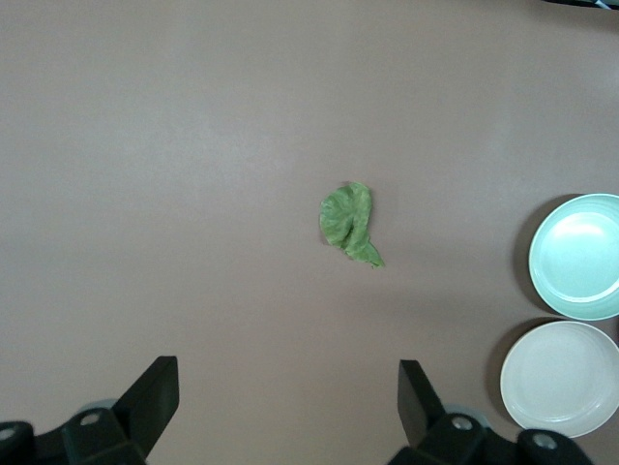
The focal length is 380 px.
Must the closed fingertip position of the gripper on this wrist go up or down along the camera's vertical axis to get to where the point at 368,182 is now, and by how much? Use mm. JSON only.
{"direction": "up", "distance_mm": 148}

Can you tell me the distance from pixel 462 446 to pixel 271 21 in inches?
24.68

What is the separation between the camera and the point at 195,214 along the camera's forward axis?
2.007ft

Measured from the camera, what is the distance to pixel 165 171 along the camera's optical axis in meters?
0.61

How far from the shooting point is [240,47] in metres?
0.58

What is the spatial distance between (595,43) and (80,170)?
834mm

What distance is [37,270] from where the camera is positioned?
2.063ft

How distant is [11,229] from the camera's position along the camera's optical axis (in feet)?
2.04

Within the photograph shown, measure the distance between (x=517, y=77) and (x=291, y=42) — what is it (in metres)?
0.36

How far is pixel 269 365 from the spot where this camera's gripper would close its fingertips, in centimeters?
50.0

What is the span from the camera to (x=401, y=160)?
595 millimetres

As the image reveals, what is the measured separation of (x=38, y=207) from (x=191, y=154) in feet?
0.91

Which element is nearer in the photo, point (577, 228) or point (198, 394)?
point (577, 228)

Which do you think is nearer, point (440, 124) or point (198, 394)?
point (440, 124)

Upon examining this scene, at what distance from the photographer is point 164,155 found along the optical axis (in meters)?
0.60

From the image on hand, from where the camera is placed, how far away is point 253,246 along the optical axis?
0.61m

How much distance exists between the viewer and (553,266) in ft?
1.95

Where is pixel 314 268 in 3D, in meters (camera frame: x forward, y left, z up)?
(0.616, -0.004, -0.053)

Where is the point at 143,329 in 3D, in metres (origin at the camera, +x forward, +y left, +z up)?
(0.634, 0.287, -0.158)

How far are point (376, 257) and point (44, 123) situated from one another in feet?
1.91

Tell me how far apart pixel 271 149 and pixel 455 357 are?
0.46 m

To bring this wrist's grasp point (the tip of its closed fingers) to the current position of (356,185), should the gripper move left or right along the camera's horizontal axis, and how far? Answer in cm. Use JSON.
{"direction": "right", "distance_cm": 7.9}

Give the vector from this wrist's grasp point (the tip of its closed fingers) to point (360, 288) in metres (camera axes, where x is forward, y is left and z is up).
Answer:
(0.453, -0.089, -0.022)

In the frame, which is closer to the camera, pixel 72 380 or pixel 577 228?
pixel 577 228

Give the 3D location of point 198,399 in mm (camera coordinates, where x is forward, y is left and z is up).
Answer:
(644, 197, -281)
